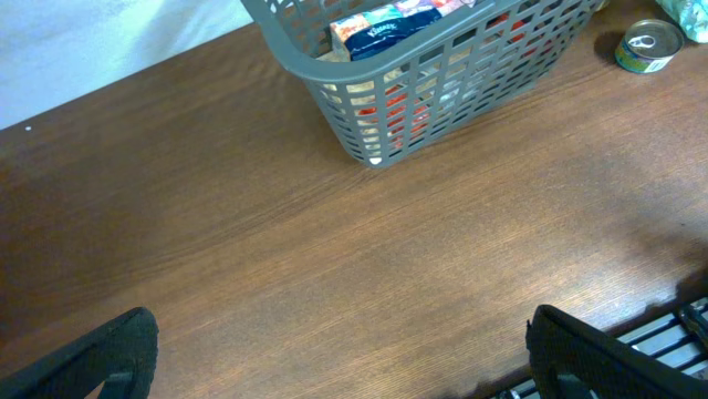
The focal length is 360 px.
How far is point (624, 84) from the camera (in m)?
0.55
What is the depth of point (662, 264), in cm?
45.4
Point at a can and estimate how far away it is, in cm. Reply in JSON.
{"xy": [653, 40], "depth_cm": 53.7}
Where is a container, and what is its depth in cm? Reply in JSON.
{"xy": [396, 98], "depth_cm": 37.1}
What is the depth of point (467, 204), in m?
0.52
